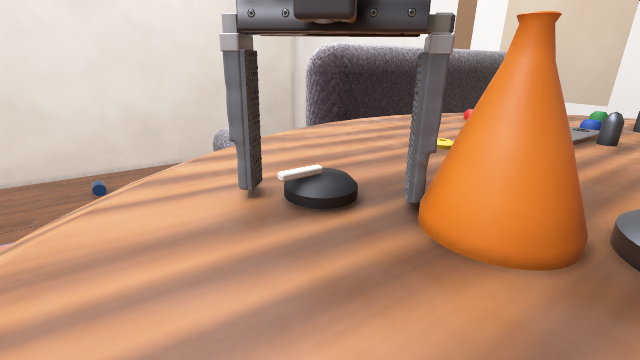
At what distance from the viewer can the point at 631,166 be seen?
0.35 meters

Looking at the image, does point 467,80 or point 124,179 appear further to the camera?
point 124,179

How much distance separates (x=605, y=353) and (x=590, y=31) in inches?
68.17

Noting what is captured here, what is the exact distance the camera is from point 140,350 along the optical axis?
119mm

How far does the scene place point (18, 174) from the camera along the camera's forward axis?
235.3 centimetres

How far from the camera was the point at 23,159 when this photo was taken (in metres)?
2.35

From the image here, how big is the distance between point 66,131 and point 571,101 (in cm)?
309.9

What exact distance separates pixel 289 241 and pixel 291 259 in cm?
1.9

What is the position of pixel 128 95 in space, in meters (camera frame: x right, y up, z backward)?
(-1.484, 0.655, -2.601)

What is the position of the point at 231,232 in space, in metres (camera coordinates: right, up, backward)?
(-0.053, -0.032, -0.201)

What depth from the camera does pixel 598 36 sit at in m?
1.35

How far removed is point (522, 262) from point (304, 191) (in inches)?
5.25

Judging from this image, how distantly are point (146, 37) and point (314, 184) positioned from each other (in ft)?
9.48

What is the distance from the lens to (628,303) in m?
0.15

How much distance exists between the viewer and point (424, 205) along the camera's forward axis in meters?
0.21

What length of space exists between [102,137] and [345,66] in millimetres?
2381

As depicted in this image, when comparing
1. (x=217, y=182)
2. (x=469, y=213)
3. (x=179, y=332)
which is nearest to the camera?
(x=179, y=332)

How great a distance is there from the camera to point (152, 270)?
16.4 cm

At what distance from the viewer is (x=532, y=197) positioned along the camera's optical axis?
6.56 inches

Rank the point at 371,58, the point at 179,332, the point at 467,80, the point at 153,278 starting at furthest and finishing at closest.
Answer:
the point at 467,80, the point at 371,58, the point at 153,278, the point at 179,332

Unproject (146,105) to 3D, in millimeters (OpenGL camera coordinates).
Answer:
(-1392, 598, -2692)

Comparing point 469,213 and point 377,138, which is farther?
point 377,138

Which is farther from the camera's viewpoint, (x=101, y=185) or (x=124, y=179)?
(x=124, y=179)
